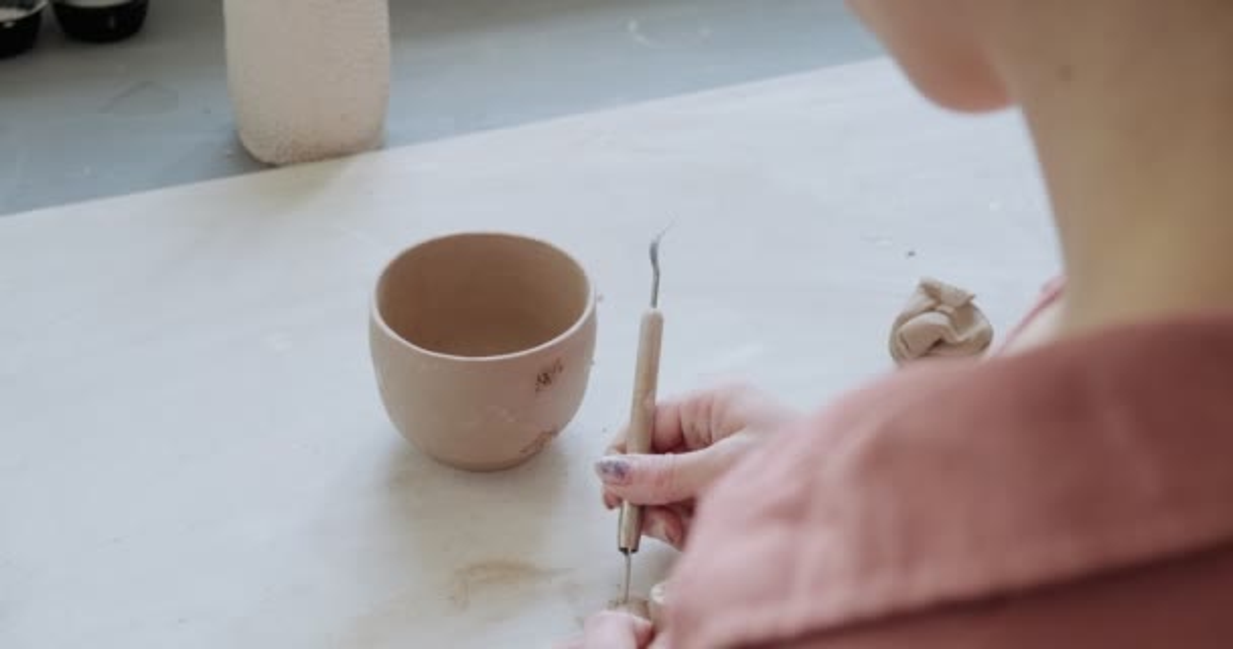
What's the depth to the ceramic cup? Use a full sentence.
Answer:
The distance from the camera to the ceramic cup is 95.8 cm.
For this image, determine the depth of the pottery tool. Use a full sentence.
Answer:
The range from the camera to the pottery tool is 89.8 cm.
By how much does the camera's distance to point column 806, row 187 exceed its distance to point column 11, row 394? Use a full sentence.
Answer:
The front-to-back separation from point column 11, row 394 back to point column 806, row 187 is 16.9 cm.
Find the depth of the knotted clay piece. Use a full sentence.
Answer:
The knotted clay piece lies at roughly 94.5 cm from the camera.
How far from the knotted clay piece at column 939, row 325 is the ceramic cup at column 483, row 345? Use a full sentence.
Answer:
A straight line from the ceramic cup at column 483, row 345 to the knotted clay piece at column 939, row 325 would be 19.8 cm long.
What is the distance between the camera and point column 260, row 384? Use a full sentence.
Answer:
From the lens, point column 260, row 384 is about 95.8 cm away.
